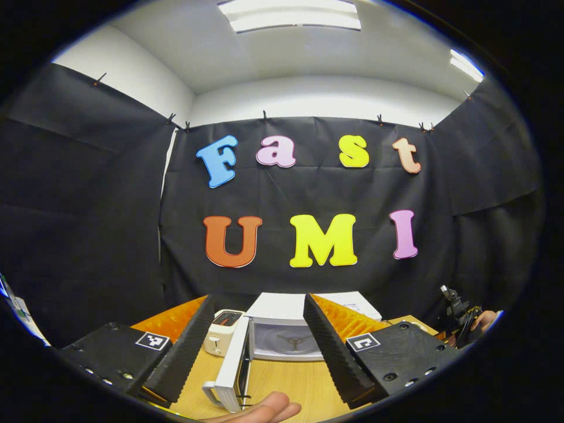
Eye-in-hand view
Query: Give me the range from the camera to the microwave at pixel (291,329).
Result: ~47.1 centimeters
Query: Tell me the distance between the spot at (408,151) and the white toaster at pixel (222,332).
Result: ~133.3 centimeters
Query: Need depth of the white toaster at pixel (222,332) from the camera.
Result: ~43.1 centimeters
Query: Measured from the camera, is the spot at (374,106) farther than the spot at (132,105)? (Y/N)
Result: Y
